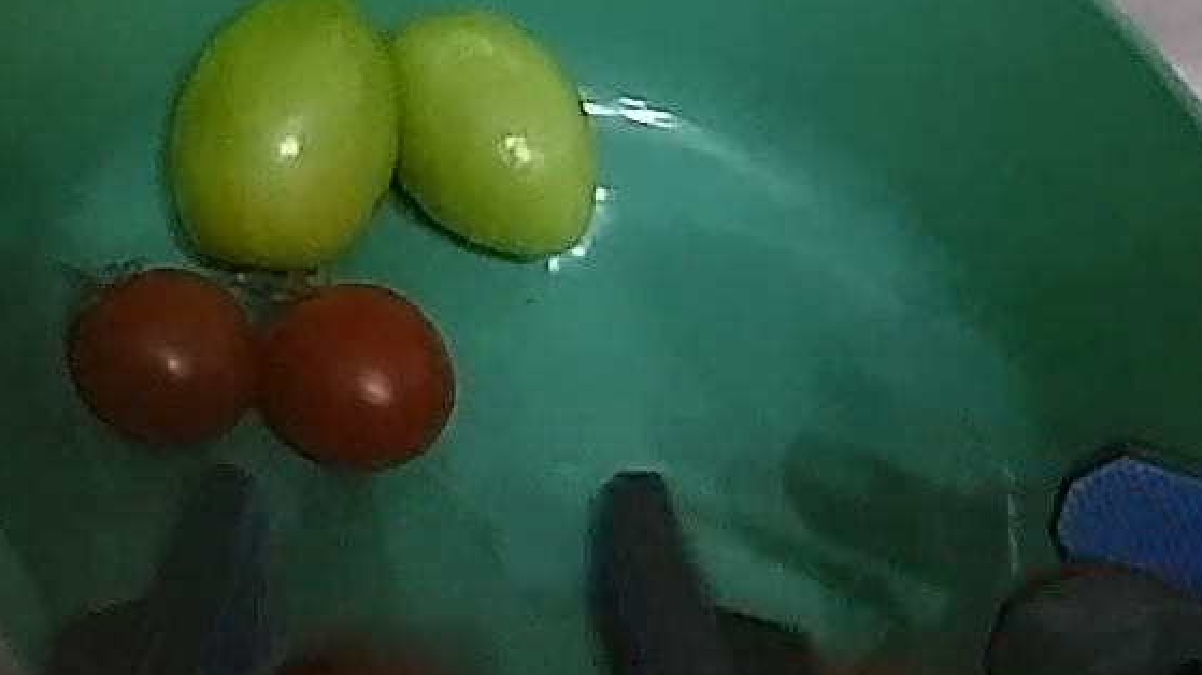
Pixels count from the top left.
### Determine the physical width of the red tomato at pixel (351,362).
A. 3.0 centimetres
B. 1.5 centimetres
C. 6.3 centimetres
A. 3.0 centimetres

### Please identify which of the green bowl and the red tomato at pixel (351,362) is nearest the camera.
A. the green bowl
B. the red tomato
B. the red tomato

